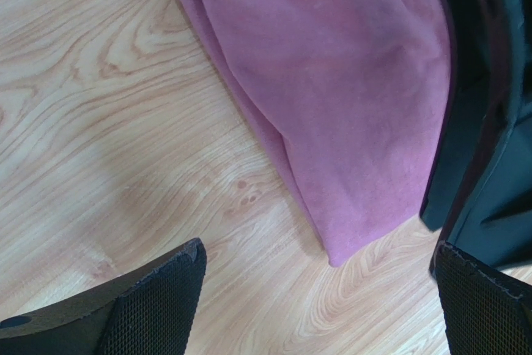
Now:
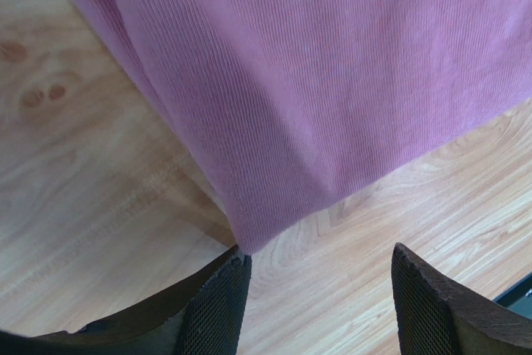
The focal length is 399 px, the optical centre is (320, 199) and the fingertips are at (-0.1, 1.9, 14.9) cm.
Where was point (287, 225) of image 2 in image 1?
[351, 252]
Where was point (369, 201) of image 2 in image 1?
[388, 255]
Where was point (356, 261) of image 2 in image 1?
[387, 299]
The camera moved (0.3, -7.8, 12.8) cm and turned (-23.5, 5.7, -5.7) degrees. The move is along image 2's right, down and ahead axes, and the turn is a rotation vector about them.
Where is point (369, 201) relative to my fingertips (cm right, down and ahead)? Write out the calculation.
Match in image 1: (388, 255)
Lens distortion: small
Corrected for the turn = (388, 255) rotated by (23.5, -5.7, 5.7) degrees = (351, 93)
Parallax in y = 93 − 201 = -108 px
Pixels from centre = 93 − 199 = -106 px
Depth = (focal length × move down − pixels from centre × move ahead) ÷ parallax = (399 × (-7.8) − (-106) × 12.8) ÷ (-108) = (-3112.2 − (-1356.8)) ÷ (-108) = -1755.4 ÷ (-108) = 16.3 cm
Right of the camera = (x − centre x) × depth ÷ focal length = (369 − 320) × 16.3 ÷ 399 = 2.0 cm
Down from the camera = (y − centre y) × depth ÷ focal length = (201 − 199) × 16.3 ÷ 399 = 0.1 cm
From the fingertips = (right, down, depth) − fingertips = (2.0, 0.1, 16.3) − (-0.1, 1.9, 14.9) = (2.1, -1.8, 1.4) cm
If I closed now, would that point be between the fingertips? no
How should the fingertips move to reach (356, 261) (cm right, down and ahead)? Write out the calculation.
Match in image 1: (387, 299)
Lens distortion: small
Corrected for the turn = (387, 299) rotated by (23.5, -5.7, 5.7) degrees = (344, 137)
Parallax in y = 137 − 261 = -124 px
Pixels from centre = 137 − 199 = -62 px
Depth = (focal length × move down − pixels from centre × move ahead) ÷ parallax = (399 × (-7.8) − (-62) × 12.8) ÷ (-124) = (-3112.2 − (-793.6)) ÷ (-124) = -2318.6 ÷ (-124) = 18.7 cm
Right of the camera = (x − centre x) × depth ÷ focal length = (356 − 320) × 18.7 ÷ 399 = 1.7 cm
Down from the camera = (y − centre y) × depth ÷ focal length = (261 − 199) × 18.7 ÷ 399 = 2.9 cm
From the fingertips = (right, down, depth) − fingertips = (1.7, 2.9, 18.7) − (-0.1, 1.9, 14.9) = (1.8, 1.0, 3.8) cm
If I closed now, would that point be between the fingertips? no
